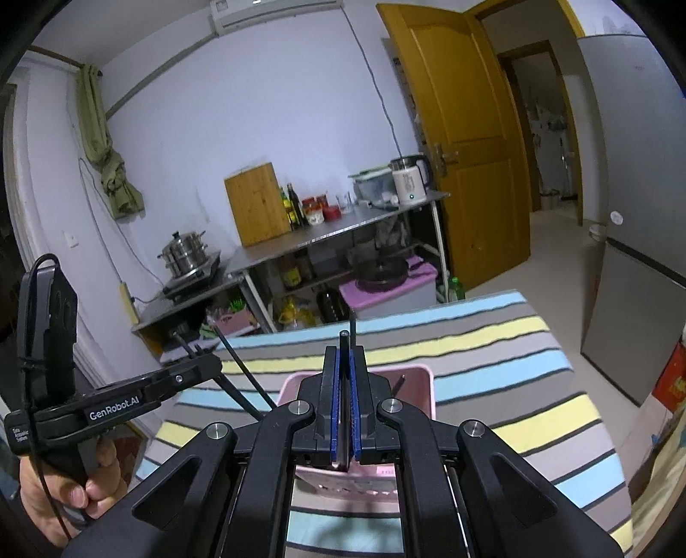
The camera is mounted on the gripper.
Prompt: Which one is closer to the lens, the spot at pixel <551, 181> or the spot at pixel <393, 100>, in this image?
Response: The spot at pixel <393, 100>.

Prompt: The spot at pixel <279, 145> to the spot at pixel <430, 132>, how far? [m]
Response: Around 0.87 meters.

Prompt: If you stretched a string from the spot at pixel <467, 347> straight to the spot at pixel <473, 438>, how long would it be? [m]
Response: Around 0.38 meters.

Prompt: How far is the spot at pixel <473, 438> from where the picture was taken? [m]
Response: Around 0.06 meters.

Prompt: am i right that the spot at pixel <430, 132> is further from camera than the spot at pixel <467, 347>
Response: Yes.

